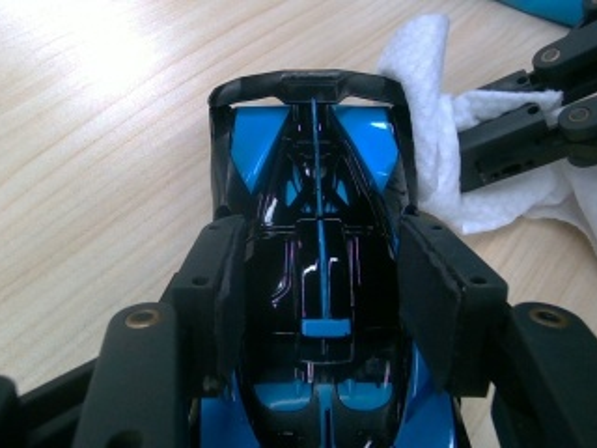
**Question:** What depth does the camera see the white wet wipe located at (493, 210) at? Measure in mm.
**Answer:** 146 mm

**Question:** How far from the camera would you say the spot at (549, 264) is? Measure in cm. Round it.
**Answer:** 15 cm

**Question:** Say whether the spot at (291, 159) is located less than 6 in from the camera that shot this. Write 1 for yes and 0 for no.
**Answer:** 1

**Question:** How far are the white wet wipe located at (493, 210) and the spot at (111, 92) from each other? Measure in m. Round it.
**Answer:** 0.16 m

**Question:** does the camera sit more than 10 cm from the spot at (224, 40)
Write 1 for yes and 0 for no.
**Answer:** 1

